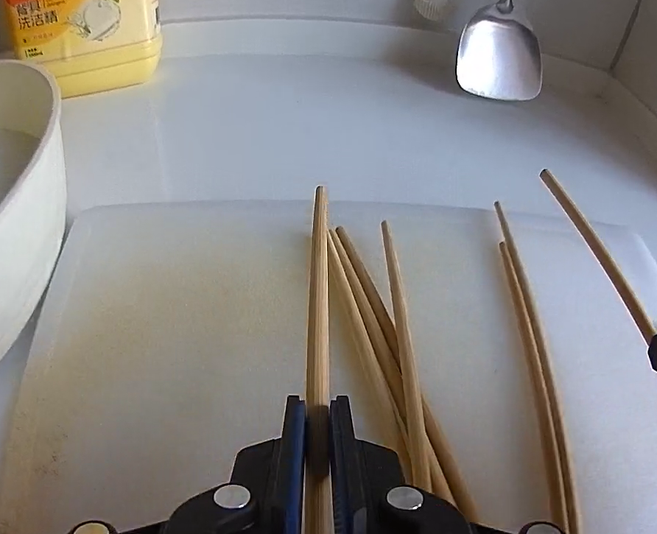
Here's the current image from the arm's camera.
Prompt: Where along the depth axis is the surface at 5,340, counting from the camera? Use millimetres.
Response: About 171 millimetres

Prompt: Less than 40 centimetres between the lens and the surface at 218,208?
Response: Yes

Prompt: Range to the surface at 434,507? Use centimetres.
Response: About 7.1 centimetres

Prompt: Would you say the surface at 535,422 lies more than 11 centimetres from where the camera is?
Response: Yes

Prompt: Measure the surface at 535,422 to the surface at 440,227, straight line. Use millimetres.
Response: About 124 millimetres

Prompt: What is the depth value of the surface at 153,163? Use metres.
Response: About 0.285 metres

